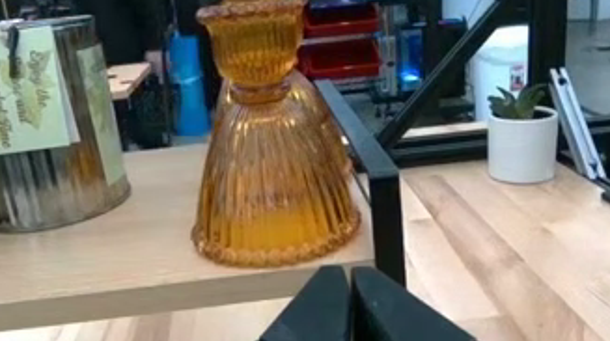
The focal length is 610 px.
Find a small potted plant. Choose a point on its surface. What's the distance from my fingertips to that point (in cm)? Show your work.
Where the fingertips would meet: at (350, 299), depth: about 11.0 cm
Small potted plant: at (523, 123), depth: about 66.6 cm
Forward = object depth - fingertip depth = 66.6 - 11.0 = 55.6 cm
Right of the fingertips: about 24.3 cm
Down from the fingertips: about -9.7 cm
Distance = sqrt(forward^2 + right^2 + down^2) = sqrt(55.6^2 + 24.3^2 + (-9.7)^2) = 61.4 cm
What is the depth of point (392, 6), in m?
3.275
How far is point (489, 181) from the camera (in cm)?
70.6
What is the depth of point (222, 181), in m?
0.231
